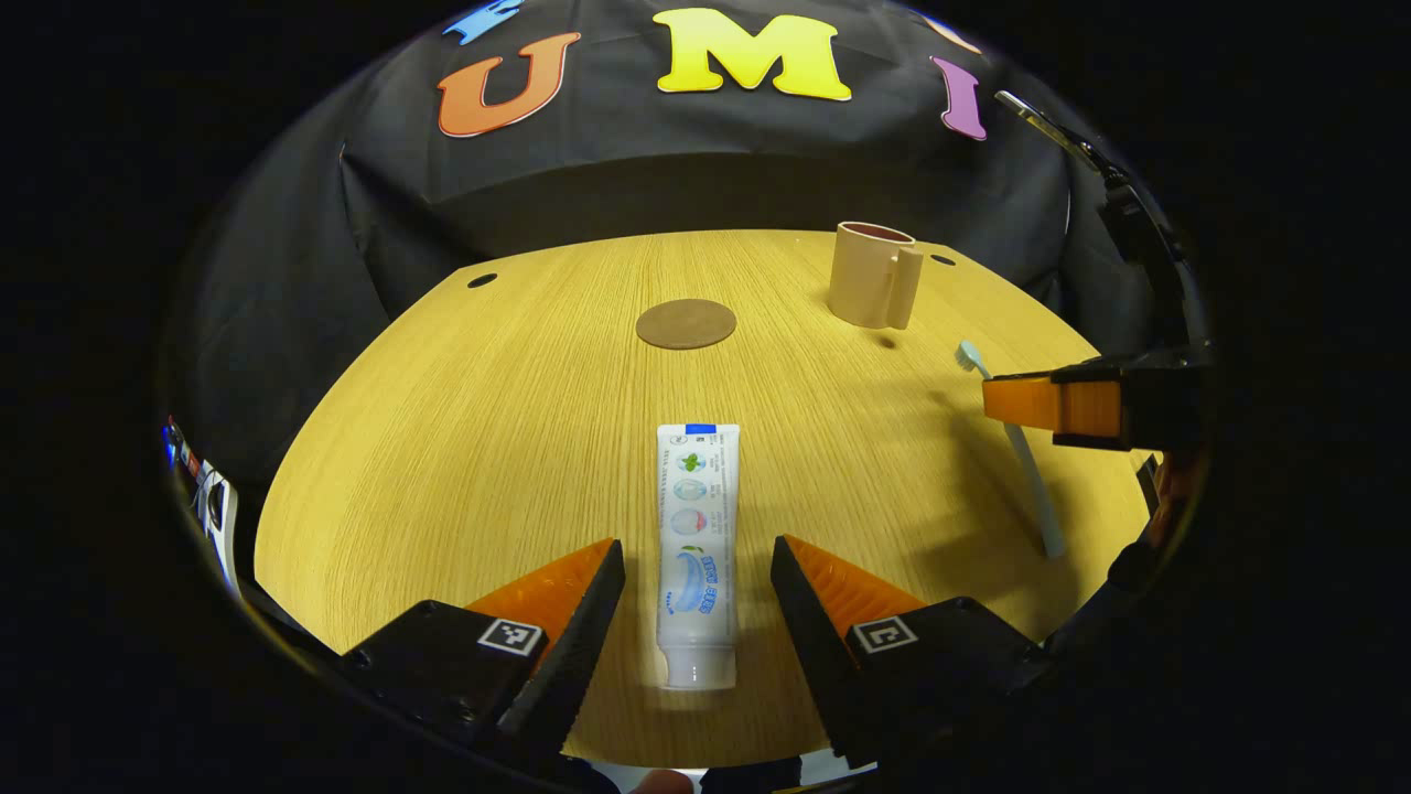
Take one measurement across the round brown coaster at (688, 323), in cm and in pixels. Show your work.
Real span ≈ 8.4 cm
Edges: (636, 324), (735, 324)
Span in pixels = 735 − 636 = 99 px
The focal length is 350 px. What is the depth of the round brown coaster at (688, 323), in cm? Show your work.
Depth = focal length × real span / span in pixels = 350 × 8.4 / 99 = 29.7 cm
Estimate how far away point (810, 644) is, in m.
0.082
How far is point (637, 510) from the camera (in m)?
0.163
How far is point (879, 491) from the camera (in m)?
0.165
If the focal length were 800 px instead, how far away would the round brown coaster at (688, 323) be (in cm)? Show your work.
Depth = focal length × real span / span in pixels = 800 × 8.4 / 99 = 67.9 cm
